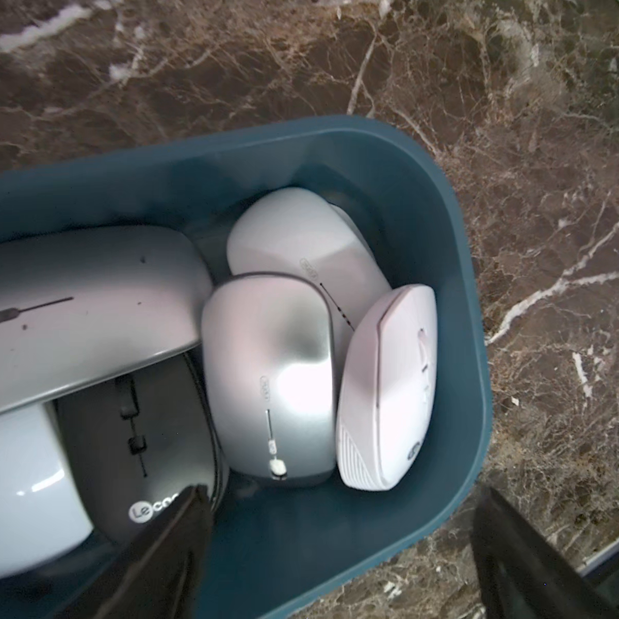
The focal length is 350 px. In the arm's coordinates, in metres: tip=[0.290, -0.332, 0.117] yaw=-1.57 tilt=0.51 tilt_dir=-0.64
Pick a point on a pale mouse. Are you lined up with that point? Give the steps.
Pale mouse: pixel (390, 386)
Spot straight below the gripper: (296, 424)
Error right in the image: about 0.034 m
Error up in the image: about 0.019 m
Image right, in the arm's axes = (cos(yaw), sin(yaw)) = (cos(-1.57), sin(-1.57)) = (0.001, -1.000)
Image up, in the arm's axes = (-sin(yaw), cos(yaw)) = (1.000, 0.001)
Move = error right * image right + error up * image up = 0.034 * (0.001, -1.000) + 0.019 * (1.000, 0.001) = (0.019, -0.034) m
Target = tip + move = (0.290, -0.332) + (0.019, -0.034) = (0.309, -0.366) m
Distance to move = sqrt(0.019^2 + (-0.034)^2) = 0.039 m
Lined up (within 0.02 m)? 0.039 >= 0.02, so no
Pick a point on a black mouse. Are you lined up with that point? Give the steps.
Black mouse: pixel (145, 444)
Spot straight below the gripper: (296, 424)
Error right in the image: about -0.062 m
Error up in the image: about -0.007 m
Image right, in the arm's axes = (cos(yaw), sin(yaw)) = (cos(-1.57), sin(-1.57)) = (0.001, -1.000)
Image up, in the arm's axes = (-sin(yaw), cos(yaw)) = (1.000, 0.001)
Move = error right * image right + error up * image up = -0.062 * (0.001, -1.000) + (-0.007) * (1.000, 0.001) = (-0.007, 0.062) m
Target = tip + move = (0.290, -0.332) + (-0.007, 0.062) = (0.283, -0.270) m
Distance to move = sqrt((-0.007)^2 + 0.062^2) = 0.062 m
Lined up (within 0.02 m)? 0.062 >= 0.02, so no
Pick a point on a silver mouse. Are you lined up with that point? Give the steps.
Silver mouse: pixel (273, 375)
Spot straight below the gripper: (296, 424)
Error right in the image: about -0.010 m
Error up in the image: about 0.021 m
Image right, in the arm's axes = (cos(yaw), sin(yaw)) = (cos(-1.57), sin(-1.57)) = (0.001, -1.000)
Image up, in the arm's axes = (-sin(yaw), cos(yaw)) = (1.000, 0.001)
Move = error right * image right + error up * image up = -0.010 * (0.001, -1.000) + 0.021 * (1.000, 0.001) = (0.021, 0.010) m
Target = tip + move = (0.290, -0.332) + (0.021, 0.010) = (0.311, -0.322) m
Distance to move = sqrt(0.021^2 + 0.010^2) = 0.023 m
Lined up (within 0.02 m)? 0.023 >= 0.02, so no
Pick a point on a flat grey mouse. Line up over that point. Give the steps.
Flat grey mouse: pixel (32, 327)
Spot straight below the gripper: (296, 424)
Error right in the image: about -0.095 m
Error up in the image: about 0.042 m
Image right, in the arm's axes = (cos(yaw), sin(yaw)) = (cos(-1.57), sin(-1.57)) = (0.001, -1.000)
Image up, in the arm's axes = (-sin(yaw), cos(yaw)) = (1.000, 0.001)
Move = error right * image right + error up * image up = -0.095 * (0.001, -1.000) + 0.042 * (1.000, 0.001) = (0.042, 0.095) m
Target = tip + move = (0.290, -0.332) + (0.042, 0.095) = (0.332, -0.237) m
Distance to move = sqrt(0.042^2 + 0.095^2) = 0.104 m
Already lined up (within 0.02 m)? 0.104 >= 0.02, so no
